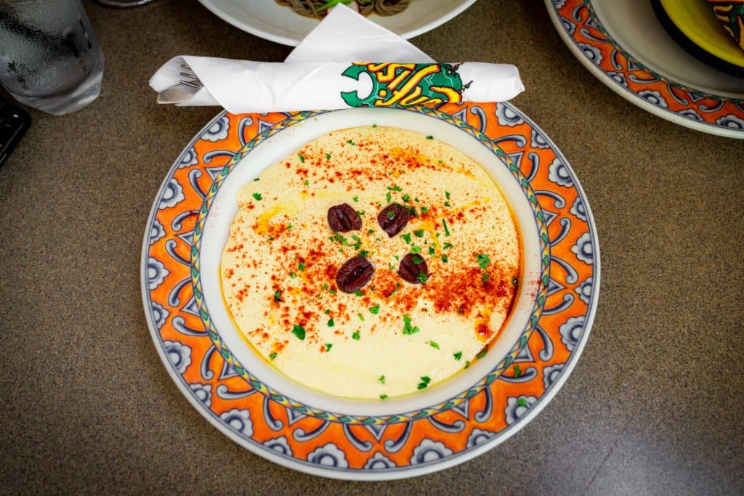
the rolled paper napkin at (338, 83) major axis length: 23 cm
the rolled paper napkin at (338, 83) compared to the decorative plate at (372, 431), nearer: The decorative plate
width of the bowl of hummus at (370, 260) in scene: 21 cm
